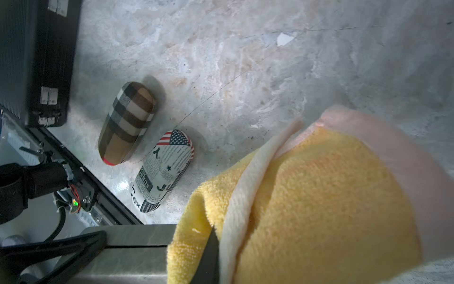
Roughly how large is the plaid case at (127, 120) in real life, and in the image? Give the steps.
Physical size ≈ 15.7 cm
Opposite edges: (108, 164), (143, 85)
Size in the image = sqrt((143 - 108)^2 + (164 - 85)^2) = 86 px
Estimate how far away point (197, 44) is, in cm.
25.2
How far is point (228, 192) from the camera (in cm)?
8.3
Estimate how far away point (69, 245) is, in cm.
13.1
